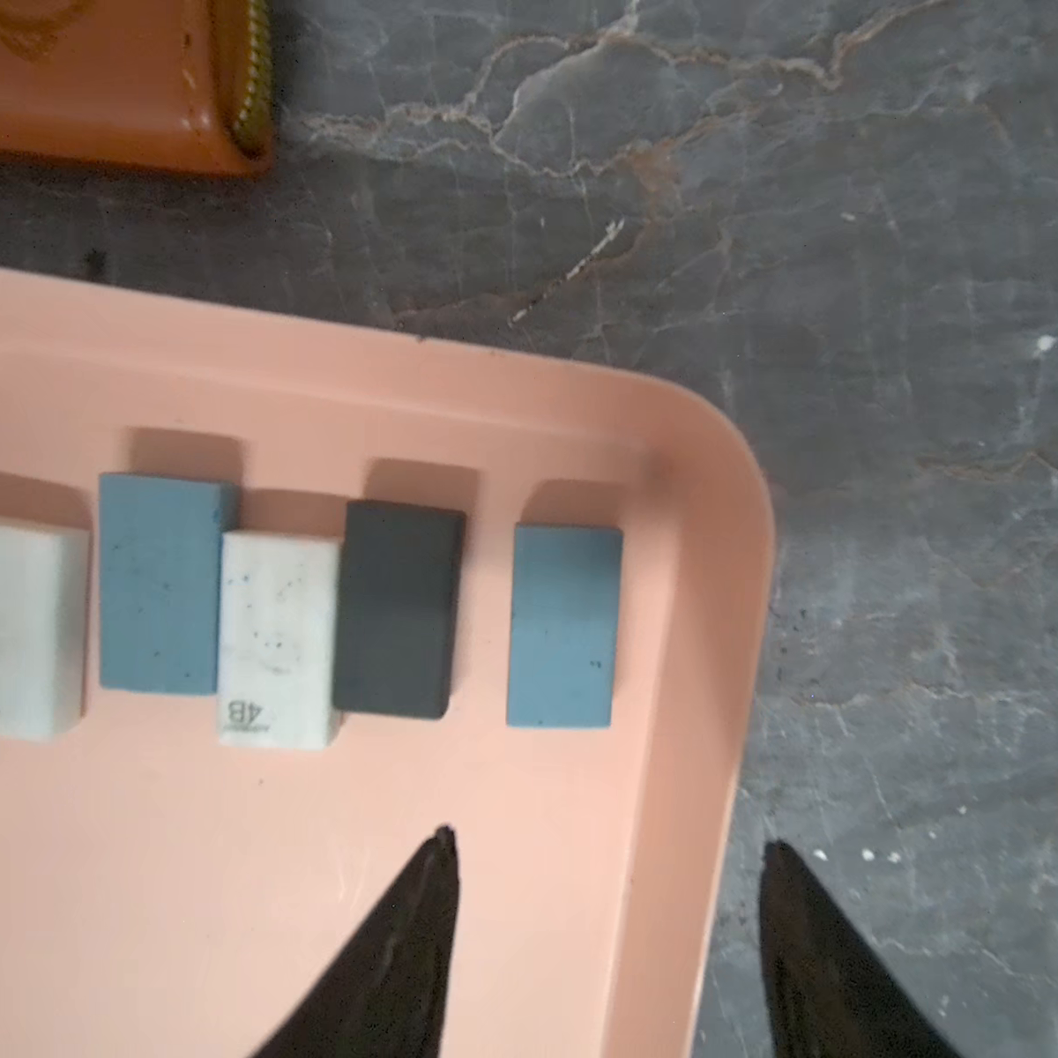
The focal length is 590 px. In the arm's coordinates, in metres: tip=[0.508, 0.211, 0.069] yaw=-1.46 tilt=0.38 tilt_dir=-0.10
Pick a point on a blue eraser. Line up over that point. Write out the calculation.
Blue eraser: at (562, 627)
Going straight down, the gripper lands at: (604, 736)
Gap right in the image: about -0.010 m
Gap up in the image: about 0.026 m
Image right, in the arm's axes = (cos(yaw), sin(yaw)) = (cos(-1.46), sin(-1.46)) = (0.111, -0.994)
Image up, in the arm's axes = (-sin(yaw), cos(yaw)) = (0.994, 0.111)
Move = gap right * image right + gap up * image up = -0.010 * (0.111, -0.994) + 0.026 * (0.994, 0.111) = (0.025, 0.013) m
Goal = tip + move = (0.508, 0.211) + (0.025, 0.013) = (0.533, 0.224) m
Length of the move = sqrt(0.025^2 + 0.013^2) = 0.028 m
Lined up to begin with (within 0.02 m)? 0.028 >= 0.02, so no
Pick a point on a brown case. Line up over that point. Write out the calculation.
Brown case: at (29, 81)
Going straight down, the gripper lands at: (604, 736)
Gap right in the image: about -0.102 m
Gap up in the image: about 0.122 m
Image right, in the arm's axes = (cos(yaw), sin(yaw)) = (cos(-1.46), sin(-1.46)) = (0.111, -0.994)
Image up, in the arm's axes = (-sin(yaw), cos(yaw)) = (0.994, 0.111)
Move = gap right * image right + gap up * image up = -0.102 * (0.111, -0.994) + 0.122 * (0.994, 0.111) = (0.110, 0.115) m
Goal = tip + move = (0.508, 0.211) + (0.110, 0.115) = (0.618, 0.326) m
Length of the move = sqrt(0.110^2 + 0.115^2) = 0.159 m
Lined up to begin with (within 0.02 m)? 0.159 >= 0.02, so no
